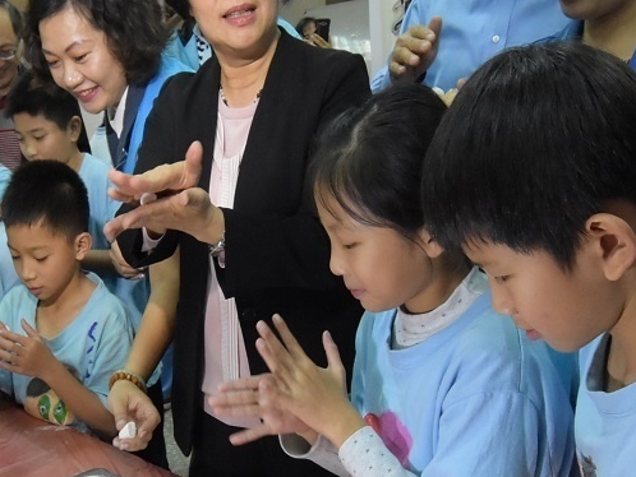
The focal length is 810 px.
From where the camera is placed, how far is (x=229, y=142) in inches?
56.5

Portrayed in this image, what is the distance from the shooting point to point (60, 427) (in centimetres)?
160

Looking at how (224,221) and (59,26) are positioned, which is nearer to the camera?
(224,221)

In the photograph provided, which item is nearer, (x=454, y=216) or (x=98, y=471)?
(x=454, y=216)

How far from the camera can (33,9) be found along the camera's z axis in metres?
1.74

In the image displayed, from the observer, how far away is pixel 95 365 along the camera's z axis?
1.72 m

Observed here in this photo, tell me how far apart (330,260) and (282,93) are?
329 mm

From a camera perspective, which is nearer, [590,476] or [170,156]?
[590,476]

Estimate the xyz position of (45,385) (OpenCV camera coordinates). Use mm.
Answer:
(-613, 331, 1748)

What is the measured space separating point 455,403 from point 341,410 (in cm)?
16

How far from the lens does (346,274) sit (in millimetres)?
1041

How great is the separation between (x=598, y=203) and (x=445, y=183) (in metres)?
0.14

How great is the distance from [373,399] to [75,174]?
99 cm

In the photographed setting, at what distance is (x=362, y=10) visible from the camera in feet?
24.5

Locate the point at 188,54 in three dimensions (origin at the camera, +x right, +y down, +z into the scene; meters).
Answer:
(-0.33, -0.46, 2.03)

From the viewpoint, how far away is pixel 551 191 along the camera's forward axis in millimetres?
755

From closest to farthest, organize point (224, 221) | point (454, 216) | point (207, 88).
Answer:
1. point (454, 216)
2. point (224, 221)
3. point (207, 88)

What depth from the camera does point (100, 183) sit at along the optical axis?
2.14 m

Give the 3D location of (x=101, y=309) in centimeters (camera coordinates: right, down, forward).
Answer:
(-48, 16, 176)

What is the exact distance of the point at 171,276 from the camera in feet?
5.29

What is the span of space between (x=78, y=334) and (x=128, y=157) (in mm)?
449

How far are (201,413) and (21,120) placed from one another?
1129 mm

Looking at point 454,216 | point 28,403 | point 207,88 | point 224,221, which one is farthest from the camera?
point 28,403
